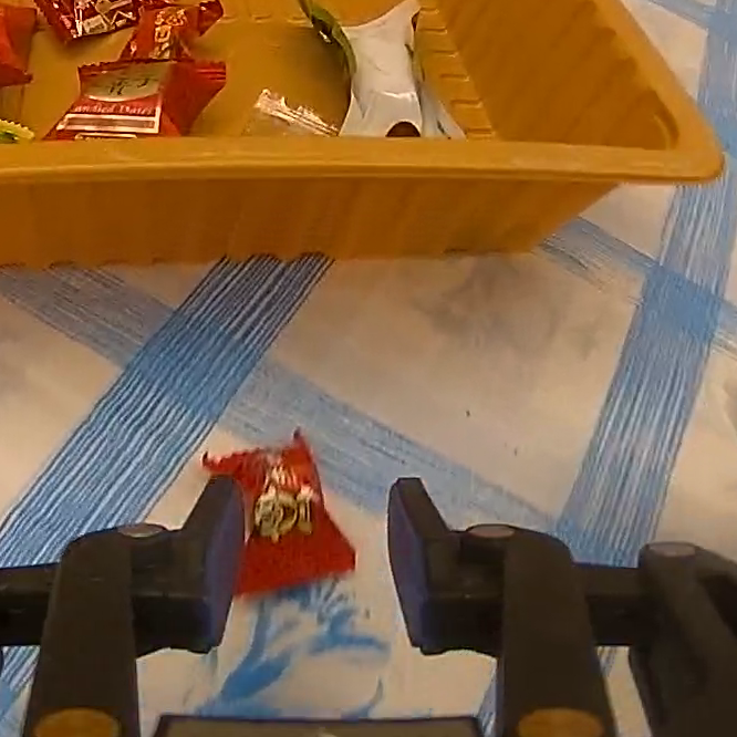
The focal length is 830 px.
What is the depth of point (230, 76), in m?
0.300
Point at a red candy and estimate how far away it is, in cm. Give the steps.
Pixel: (294, 543)
Edges: (264, 449), (298, 585)
Apparent span = sqrt((298 - 264)**2 + (585 - 449)**2) = 140 px
Real span ~ 3.3 cm
Distance = focal length * real span / apparent span = 830 * 3.3 / 140 = 19.6 cm
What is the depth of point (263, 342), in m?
0.230
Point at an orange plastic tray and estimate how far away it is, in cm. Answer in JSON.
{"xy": [559, 90], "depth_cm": 27.2}
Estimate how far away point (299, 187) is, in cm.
20.8
